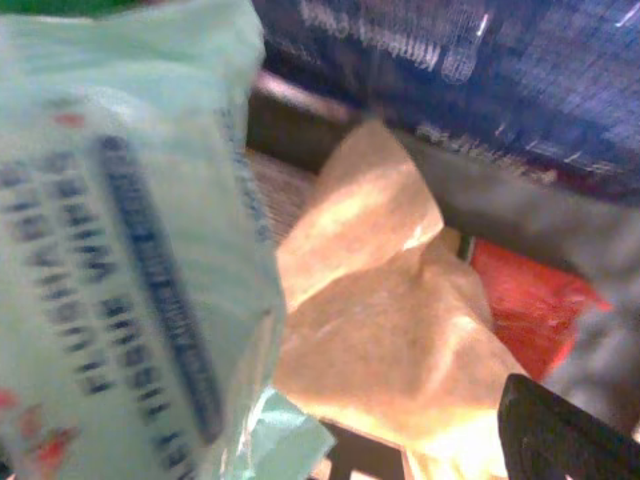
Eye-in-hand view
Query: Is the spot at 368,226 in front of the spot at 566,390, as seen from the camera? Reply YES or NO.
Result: YES
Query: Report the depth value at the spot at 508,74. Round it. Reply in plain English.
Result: The range from the camera to the spot at 508,74 is 12 centimetres.
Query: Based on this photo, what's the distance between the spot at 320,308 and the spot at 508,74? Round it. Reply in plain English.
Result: The spot at 320,308 and the spot at 508,74 sit about 9 centimetres from each other.
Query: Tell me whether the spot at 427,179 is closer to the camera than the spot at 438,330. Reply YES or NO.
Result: NO
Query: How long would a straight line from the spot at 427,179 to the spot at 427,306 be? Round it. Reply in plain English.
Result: The spot at 427,179 and the spot at 427,306 are 8 centimetres apart.
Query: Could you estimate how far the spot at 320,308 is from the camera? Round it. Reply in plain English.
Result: As far as I can tell, the spot at 320,308 is 15 centimetres from the camera.
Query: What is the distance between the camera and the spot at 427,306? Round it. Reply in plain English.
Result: Seen from the camera, the spot at 427,306 lies at a depth of 14 centimetres.
